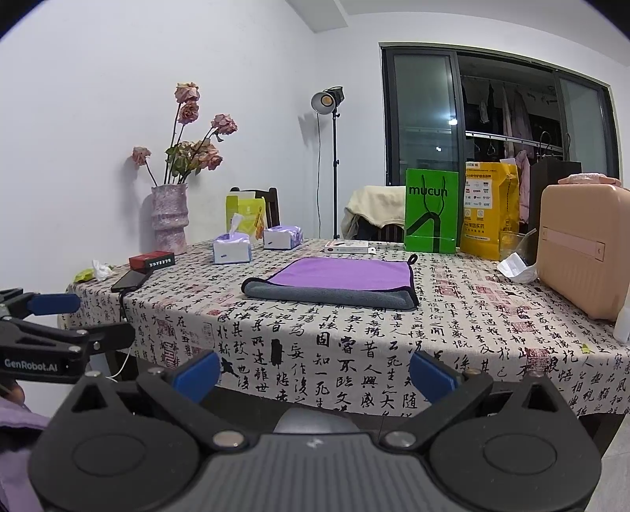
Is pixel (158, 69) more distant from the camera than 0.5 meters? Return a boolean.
True

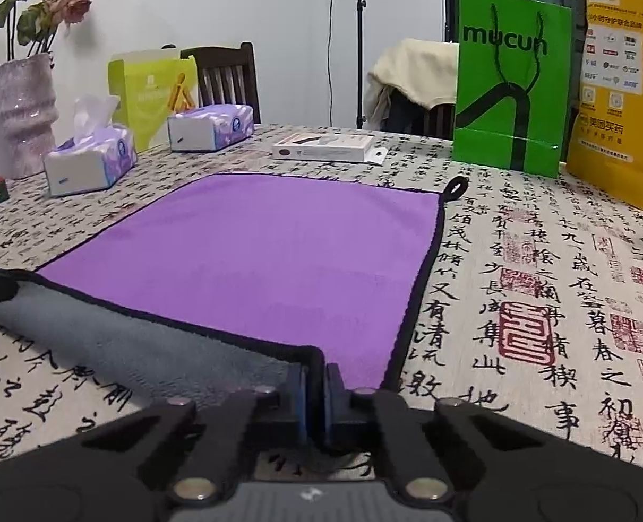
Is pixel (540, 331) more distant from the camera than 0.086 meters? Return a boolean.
True

